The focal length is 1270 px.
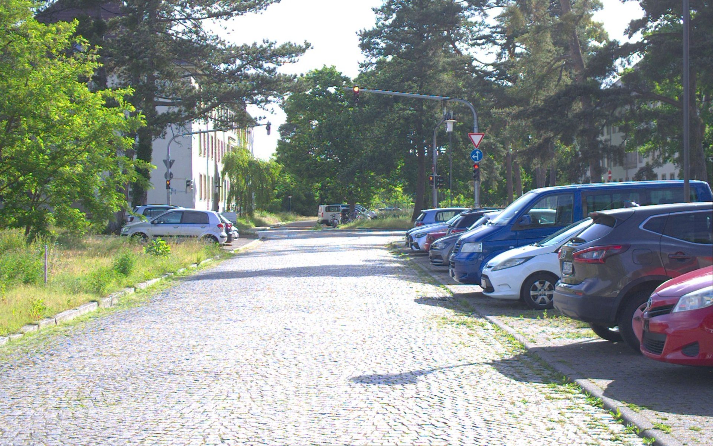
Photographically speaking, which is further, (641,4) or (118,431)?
(641,4)

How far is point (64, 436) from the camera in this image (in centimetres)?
868

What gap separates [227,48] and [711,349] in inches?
2141

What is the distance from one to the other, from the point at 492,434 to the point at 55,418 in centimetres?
322

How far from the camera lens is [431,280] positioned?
2801 centimetres

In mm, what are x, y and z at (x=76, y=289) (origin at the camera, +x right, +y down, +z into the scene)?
(-4607, 1165, 21096)

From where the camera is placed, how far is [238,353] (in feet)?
43.4

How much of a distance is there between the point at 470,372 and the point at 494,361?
1489 mm

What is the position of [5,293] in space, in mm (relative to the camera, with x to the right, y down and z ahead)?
(-5469, 1167, 19958)

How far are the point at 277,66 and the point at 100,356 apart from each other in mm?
54961

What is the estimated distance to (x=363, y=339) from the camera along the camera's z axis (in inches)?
573

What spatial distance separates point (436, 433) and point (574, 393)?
270 centimetres

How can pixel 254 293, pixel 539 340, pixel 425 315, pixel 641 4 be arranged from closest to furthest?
pixel 539 340
pixel 425 315
pixel 254 293
pixel 641 4

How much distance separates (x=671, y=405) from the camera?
10.1m

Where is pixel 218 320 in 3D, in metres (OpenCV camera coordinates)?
(-1.85, 1.39, 17.35)

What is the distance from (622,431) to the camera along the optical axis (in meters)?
9.21

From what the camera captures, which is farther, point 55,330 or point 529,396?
point 55,330

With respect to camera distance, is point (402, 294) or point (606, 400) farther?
point (402, 294)

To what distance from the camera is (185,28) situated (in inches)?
2704

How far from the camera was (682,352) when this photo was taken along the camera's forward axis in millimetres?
10890

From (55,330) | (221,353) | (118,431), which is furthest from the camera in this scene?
(55,330)

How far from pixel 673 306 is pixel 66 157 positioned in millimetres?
34781

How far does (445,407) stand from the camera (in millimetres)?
9881
